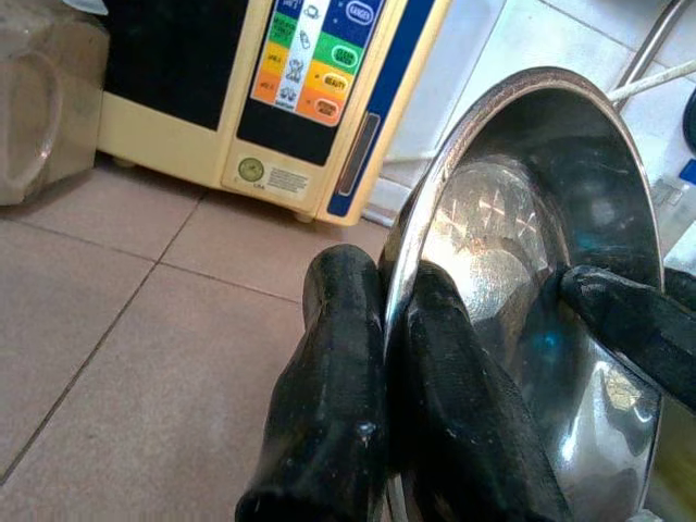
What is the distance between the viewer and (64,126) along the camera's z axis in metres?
0.26

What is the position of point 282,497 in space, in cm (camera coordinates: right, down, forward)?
(-0.8, 2.8, 5.2)

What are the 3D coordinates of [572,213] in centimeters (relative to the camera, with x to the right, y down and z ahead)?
(9.4, -2.0, 18.4)

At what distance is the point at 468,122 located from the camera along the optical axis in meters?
0.09

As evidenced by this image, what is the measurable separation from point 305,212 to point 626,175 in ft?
0.82

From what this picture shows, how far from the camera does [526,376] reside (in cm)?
17.6

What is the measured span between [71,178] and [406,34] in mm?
265

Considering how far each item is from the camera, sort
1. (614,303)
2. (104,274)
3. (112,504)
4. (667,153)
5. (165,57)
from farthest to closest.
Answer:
(667,153)
(165,57)
(104,274)
(614,303)
(112,504)

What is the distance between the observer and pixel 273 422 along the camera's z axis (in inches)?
2.38

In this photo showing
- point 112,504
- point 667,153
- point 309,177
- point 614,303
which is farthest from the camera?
point 667,153

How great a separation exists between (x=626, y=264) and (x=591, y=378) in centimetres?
5.1

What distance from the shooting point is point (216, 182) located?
344 mm

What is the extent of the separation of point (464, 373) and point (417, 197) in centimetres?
3.4

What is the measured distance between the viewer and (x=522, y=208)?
0.558 ft

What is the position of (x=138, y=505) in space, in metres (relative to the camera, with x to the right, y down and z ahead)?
(-0.073, 0.085, 0.150)

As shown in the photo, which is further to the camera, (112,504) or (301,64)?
(301,64)

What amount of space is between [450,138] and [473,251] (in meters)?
0.07

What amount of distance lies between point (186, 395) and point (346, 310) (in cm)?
15.4

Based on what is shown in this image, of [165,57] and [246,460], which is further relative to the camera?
[165,57]

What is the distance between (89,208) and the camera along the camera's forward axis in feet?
0.97

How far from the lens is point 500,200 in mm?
160

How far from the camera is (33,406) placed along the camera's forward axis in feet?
0.54

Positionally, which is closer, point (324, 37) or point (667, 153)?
point (324, 37)
